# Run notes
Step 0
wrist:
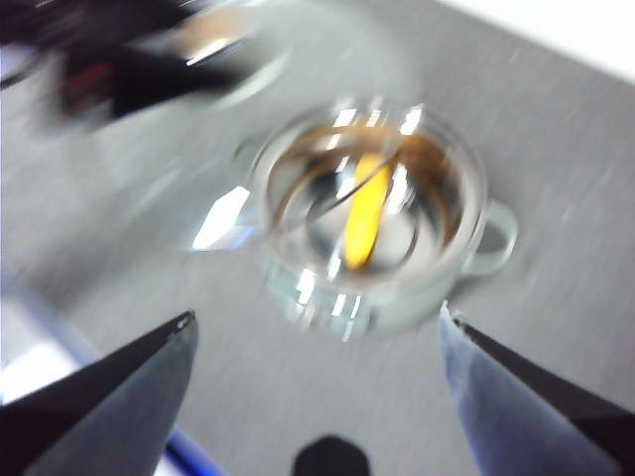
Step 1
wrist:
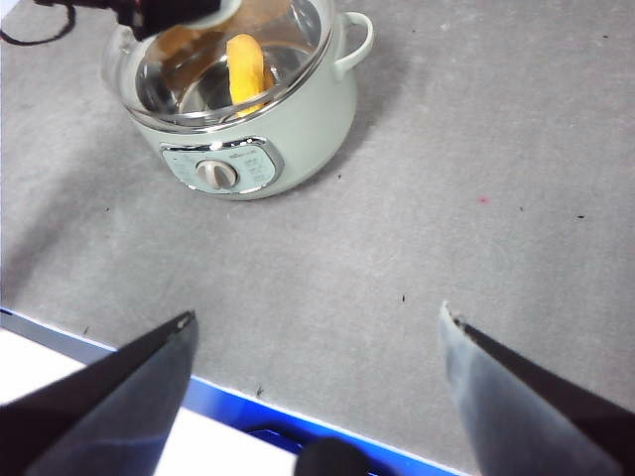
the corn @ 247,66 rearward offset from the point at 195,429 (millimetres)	90
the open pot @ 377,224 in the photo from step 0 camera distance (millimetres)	498
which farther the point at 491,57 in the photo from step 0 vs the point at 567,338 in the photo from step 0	point at 491,57 in the photo from step 0
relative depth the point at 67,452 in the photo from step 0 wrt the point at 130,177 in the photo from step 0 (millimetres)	-557
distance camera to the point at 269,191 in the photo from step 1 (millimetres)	486
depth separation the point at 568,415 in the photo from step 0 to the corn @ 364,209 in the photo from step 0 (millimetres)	411
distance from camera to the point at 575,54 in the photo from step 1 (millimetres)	514
